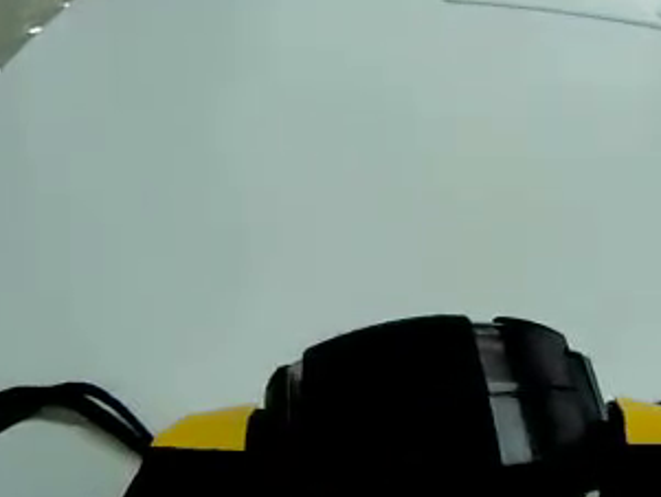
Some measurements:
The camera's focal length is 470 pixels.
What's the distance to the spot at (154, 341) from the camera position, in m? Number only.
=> 0.19
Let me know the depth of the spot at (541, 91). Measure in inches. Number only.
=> 11
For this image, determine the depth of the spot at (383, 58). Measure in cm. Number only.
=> 31
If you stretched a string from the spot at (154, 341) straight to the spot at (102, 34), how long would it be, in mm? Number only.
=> 343
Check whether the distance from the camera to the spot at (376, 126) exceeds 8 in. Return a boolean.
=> true
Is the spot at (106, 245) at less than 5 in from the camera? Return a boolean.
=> false
